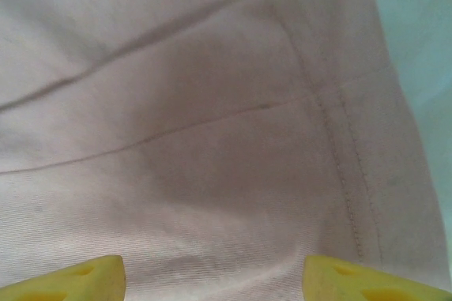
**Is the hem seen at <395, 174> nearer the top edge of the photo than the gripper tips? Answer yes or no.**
Yes.

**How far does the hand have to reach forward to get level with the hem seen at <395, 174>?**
Approximately 2.7 centimetres.

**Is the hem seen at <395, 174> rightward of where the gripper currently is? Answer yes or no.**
Yes.

